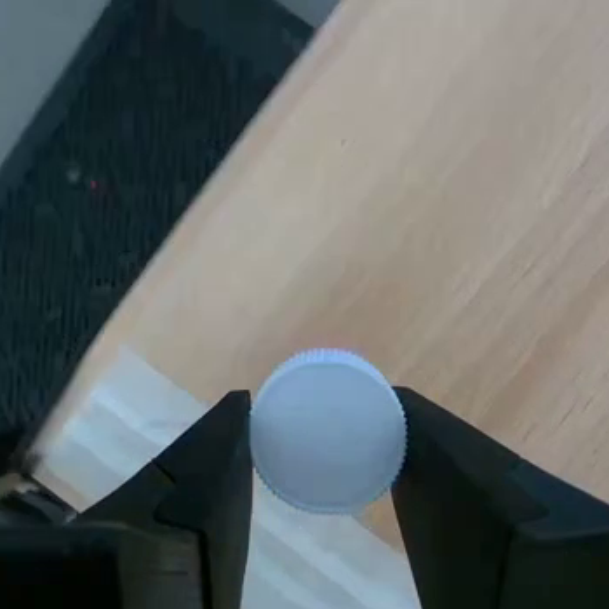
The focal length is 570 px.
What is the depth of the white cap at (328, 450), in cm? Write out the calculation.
Actual size ~ 2.7 cm
Endpoints: (328, 350), (328, 512)
Size in pixels = 512 - 350 = 162 px
Distance from the camera = focal length * actual size / size in pixels = 570 * 2.7 / 162 = 9.5 cm
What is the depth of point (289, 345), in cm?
16.5
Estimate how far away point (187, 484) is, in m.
0.068
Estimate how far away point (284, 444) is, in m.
0.094
